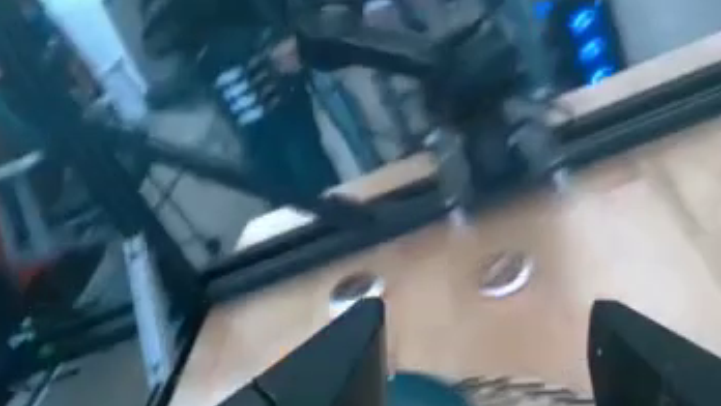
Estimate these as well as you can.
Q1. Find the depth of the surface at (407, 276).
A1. about 614mm

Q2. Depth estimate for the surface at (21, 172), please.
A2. about 2558mm

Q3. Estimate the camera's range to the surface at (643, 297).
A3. about 449mm

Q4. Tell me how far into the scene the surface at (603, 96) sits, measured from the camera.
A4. about 725mm

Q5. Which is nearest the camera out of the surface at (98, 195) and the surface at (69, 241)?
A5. the surface at (98, 195)

